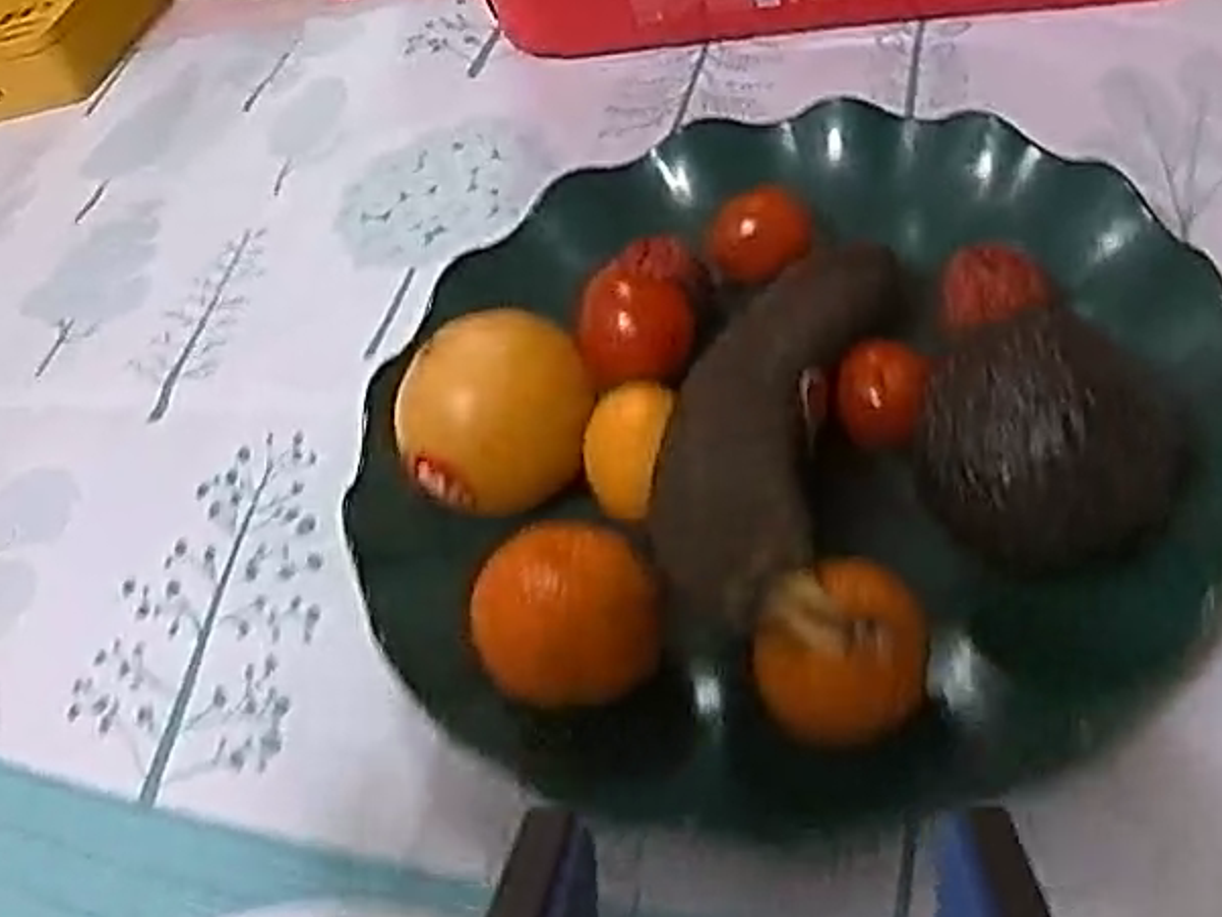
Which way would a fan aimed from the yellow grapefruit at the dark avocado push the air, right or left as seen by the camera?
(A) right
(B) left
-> A
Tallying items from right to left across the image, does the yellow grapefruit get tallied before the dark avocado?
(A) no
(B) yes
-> A
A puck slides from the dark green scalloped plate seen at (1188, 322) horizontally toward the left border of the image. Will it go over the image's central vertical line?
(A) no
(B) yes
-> B
